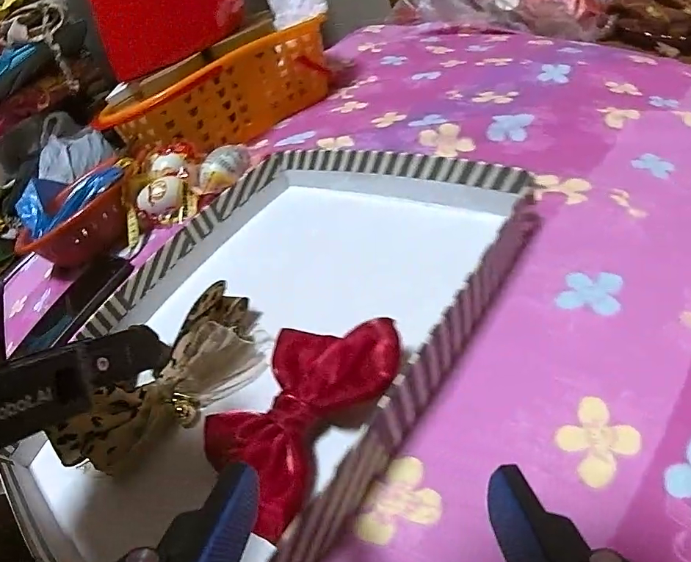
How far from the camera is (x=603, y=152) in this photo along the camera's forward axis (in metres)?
0.313

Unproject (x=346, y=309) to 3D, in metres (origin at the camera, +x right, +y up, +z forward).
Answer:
(0.001, -0.016, 0.259)

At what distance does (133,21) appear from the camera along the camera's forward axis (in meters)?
0.416

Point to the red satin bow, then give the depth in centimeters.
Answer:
(316, 397), 18.9 centimeters

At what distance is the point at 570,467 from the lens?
0.153 meters

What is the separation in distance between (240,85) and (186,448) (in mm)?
439

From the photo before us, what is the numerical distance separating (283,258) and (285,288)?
0.107 ft

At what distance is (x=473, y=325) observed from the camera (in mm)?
216

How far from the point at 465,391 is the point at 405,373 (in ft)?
0.148

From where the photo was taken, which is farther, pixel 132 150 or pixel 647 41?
pixel 647 41

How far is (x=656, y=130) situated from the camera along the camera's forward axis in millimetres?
311

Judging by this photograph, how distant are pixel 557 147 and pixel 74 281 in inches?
18.62

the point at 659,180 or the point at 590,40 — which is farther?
the point at 590,40

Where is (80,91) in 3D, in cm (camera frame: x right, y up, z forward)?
(-72.5, 55.3, 101.0)

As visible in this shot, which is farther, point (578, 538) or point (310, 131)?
point (310, 131)

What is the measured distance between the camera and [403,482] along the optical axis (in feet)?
0.565

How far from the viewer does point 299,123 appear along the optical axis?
1.761ft

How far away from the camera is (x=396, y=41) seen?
0.690 m
